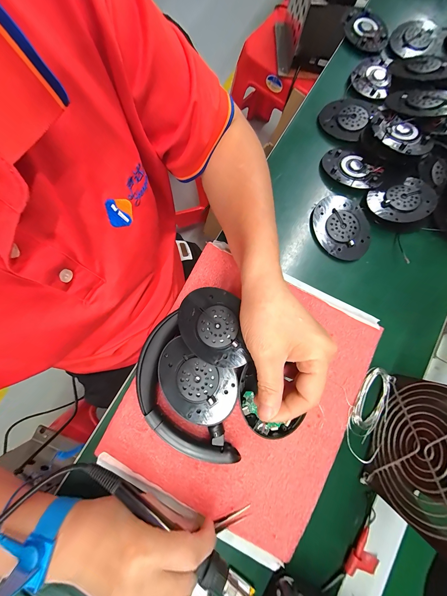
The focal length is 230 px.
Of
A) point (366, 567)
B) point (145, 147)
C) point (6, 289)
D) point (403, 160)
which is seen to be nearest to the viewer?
point (6, 289)

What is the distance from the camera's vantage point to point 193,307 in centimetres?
23.1

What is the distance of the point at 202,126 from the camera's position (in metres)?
0.218

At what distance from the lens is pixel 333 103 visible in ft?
1.024

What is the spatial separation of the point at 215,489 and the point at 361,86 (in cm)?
54.1

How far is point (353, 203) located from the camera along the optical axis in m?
0.290

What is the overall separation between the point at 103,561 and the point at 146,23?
0.402m

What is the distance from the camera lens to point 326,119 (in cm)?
30.8

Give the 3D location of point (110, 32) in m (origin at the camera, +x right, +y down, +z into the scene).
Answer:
(-0.070, -0.166, 0.141)

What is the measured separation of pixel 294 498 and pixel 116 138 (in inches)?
14.66

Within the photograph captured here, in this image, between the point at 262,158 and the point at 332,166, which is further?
the point at 332,166

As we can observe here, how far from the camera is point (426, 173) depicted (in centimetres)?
29.9

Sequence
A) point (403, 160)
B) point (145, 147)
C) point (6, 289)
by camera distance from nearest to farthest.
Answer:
1. point (6, 289)
2. point (145, 147)
3. point (403, 160)

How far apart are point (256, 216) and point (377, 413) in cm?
25.1

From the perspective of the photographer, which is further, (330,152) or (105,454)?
(330,152)

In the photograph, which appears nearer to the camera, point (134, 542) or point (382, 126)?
point (134, 542)

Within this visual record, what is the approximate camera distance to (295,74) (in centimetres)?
63.3

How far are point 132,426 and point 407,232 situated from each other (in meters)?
0.406

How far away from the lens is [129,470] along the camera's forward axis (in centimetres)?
23.4

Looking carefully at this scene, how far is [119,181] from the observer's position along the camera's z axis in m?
0.196

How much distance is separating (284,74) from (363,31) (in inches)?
15.61

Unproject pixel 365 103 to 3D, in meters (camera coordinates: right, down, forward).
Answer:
(0.194, -0.266, 0.310)

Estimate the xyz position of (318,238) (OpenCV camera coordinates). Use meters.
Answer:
(0.121, -0.076, 0.289)
